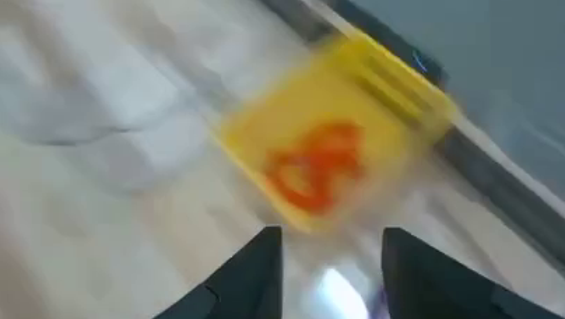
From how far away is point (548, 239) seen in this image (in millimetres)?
333

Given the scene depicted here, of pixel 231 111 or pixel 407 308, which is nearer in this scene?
pixel 407 308

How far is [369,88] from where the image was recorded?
0.396 meters

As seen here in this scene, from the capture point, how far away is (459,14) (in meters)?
0.441

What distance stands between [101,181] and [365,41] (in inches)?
9.76

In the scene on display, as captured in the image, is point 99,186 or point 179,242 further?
point 99,186

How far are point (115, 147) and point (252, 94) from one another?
0.426 feet

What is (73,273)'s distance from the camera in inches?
13.96

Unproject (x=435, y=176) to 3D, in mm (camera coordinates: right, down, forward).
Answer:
(124, 14, 367)

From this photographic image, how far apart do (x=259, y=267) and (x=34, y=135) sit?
0.405 meters

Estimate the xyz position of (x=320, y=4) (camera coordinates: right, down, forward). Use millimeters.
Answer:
(38, -150, 444)

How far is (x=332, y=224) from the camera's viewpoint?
353 millimetres

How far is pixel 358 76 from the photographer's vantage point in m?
0.396

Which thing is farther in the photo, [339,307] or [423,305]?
[339,307]

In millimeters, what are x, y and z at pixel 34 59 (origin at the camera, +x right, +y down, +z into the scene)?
(-249, -100, 463)

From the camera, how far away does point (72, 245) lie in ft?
1.199

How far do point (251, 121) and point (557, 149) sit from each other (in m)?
0.249

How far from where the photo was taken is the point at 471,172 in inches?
14.36

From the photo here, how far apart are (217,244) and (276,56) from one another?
188mm

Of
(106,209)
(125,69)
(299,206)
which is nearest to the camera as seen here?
(299,206)

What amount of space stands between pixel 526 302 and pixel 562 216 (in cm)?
31.5

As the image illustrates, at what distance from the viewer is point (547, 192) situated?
13.45 inches

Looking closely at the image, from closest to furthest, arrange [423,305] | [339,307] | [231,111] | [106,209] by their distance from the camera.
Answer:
[423,305], [339,307], [106,209], [231,111]
